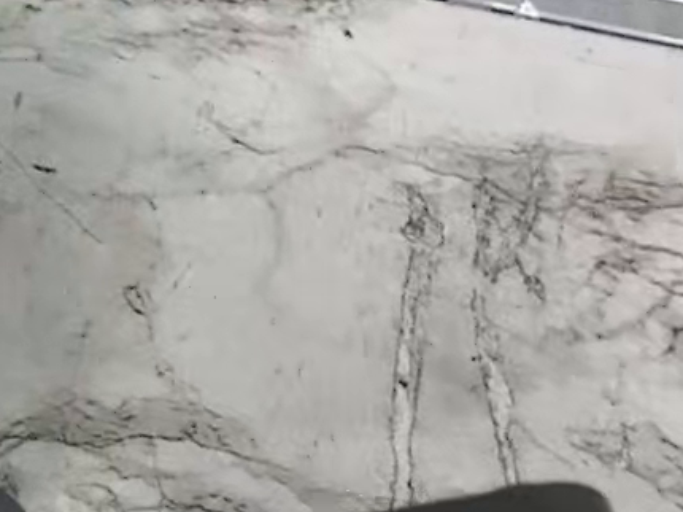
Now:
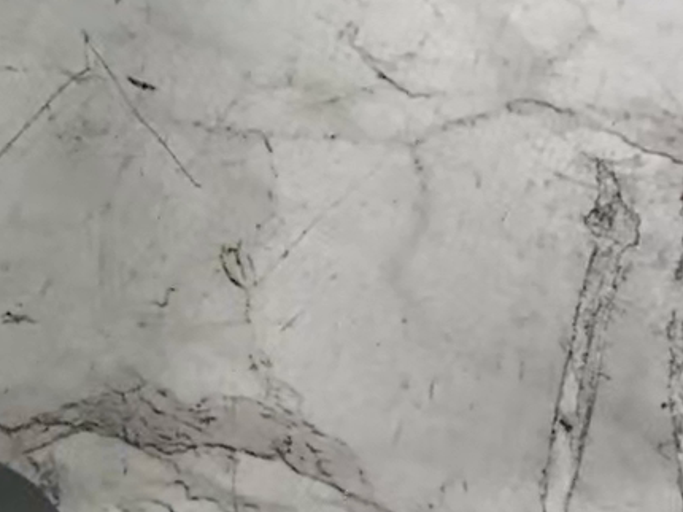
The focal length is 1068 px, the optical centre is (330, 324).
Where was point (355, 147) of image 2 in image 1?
[220, 197]
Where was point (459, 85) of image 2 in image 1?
[297, 141]
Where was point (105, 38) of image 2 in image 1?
[10, 136]
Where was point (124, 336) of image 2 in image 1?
[55, 364]
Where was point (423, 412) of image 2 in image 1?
[294, 389]
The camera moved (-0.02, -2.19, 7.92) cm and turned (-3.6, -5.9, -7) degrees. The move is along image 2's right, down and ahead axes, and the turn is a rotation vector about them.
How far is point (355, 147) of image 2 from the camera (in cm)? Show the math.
Match in image 1: (220, 197)
Lens distortion: small, but non-square pixels can throw off triangulation
Depth by eye ≈ 29.4 cm
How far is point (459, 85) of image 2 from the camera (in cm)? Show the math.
Match in image 1: (297, 141)
Lens distortion: small, but non-square pixels can throw off triangulation
Depth by eye ≈ 30.1 cm
